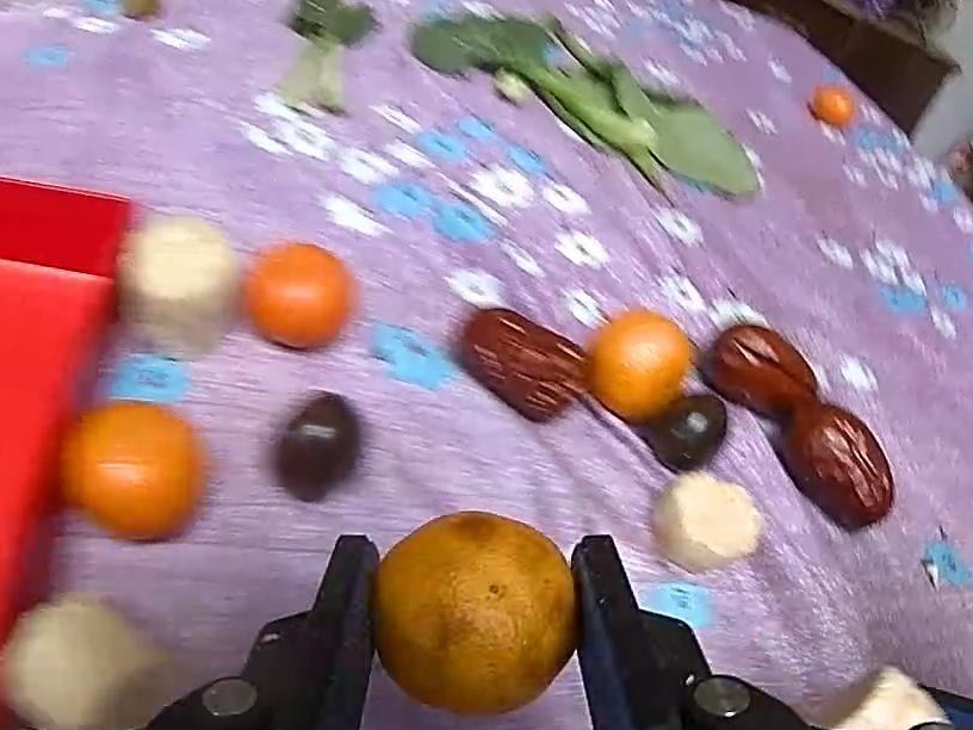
- If the robot visits the small orange @ <302, 290> first and then the dark date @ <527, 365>, which way does it travel between them, right or left?
- right
- Which way, right or left in the image, would the small orange @ <302, 290> be shoved if the dark date were pushed straight into it?
- left
